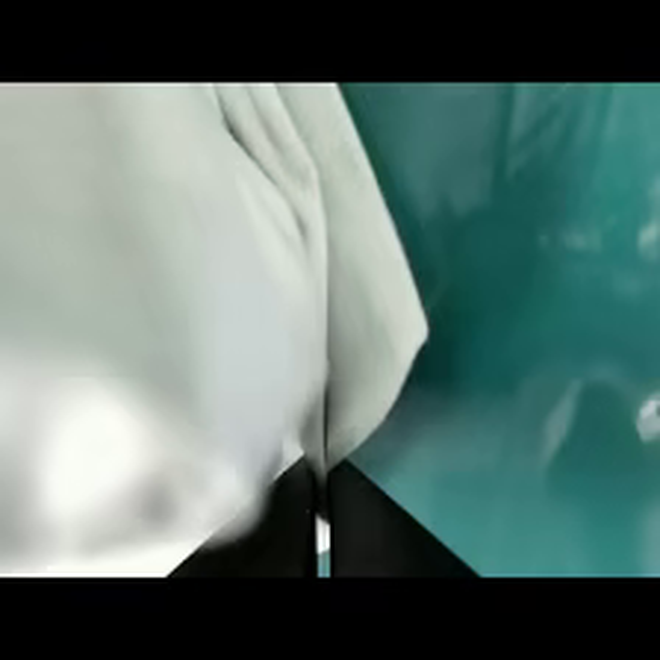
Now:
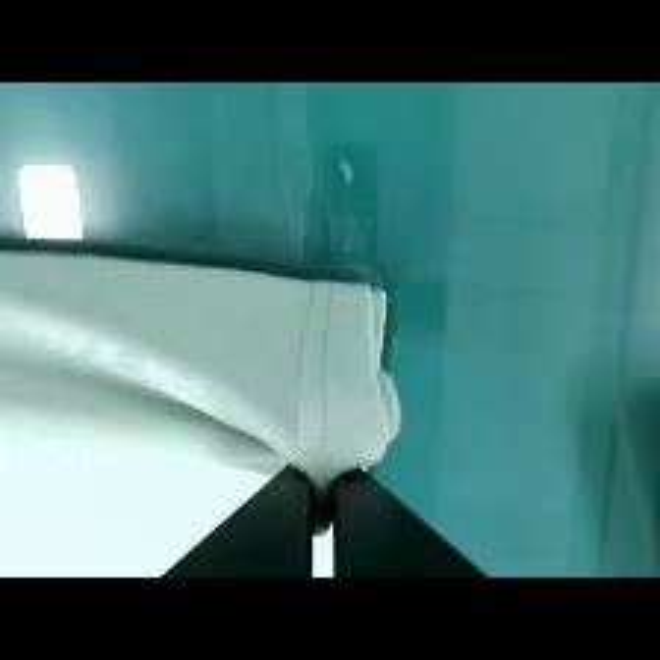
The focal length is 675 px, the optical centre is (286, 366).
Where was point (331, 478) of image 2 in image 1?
on the gripper
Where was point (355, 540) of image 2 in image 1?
on the gripper
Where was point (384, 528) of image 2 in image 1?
on the gripper
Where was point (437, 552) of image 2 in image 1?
on the gripper
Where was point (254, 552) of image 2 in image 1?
on the gripper
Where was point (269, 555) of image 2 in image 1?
on the gripper
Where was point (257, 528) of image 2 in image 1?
on the gripper
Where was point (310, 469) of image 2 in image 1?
moved
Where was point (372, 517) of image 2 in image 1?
on the gripper
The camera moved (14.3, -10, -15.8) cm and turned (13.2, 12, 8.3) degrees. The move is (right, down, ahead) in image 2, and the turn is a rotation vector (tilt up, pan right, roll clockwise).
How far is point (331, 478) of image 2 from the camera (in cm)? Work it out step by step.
Match in image 1: it moves with the camera, so can't triangulate
Estimated depth ~ 15.4 cm
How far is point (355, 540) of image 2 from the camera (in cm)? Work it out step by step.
Match in image 1: it moves with the camera, so can't triangulate
Estimated depth ~ 11.9 cm
